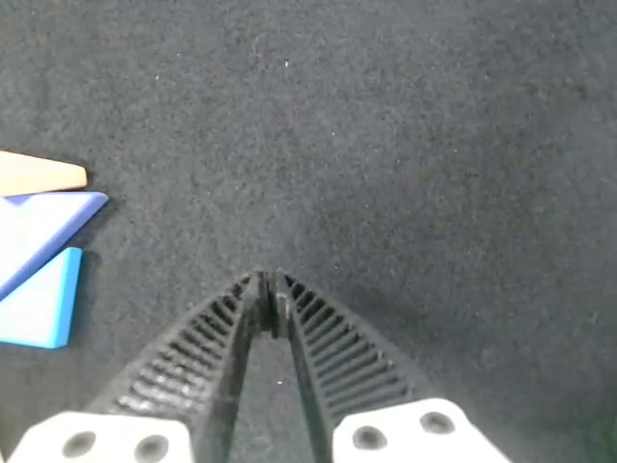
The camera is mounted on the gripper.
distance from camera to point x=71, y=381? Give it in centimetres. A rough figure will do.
16 cm.
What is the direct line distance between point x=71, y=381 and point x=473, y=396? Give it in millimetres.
139 mm.
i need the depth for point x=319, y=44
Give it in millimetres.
161 mm.
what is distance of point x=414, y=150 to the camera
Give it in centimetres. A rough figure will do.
15 cm.
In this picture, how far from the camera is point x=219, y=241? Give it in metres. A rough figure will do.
0.16 m.
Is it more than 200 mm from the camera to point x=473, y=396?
No.
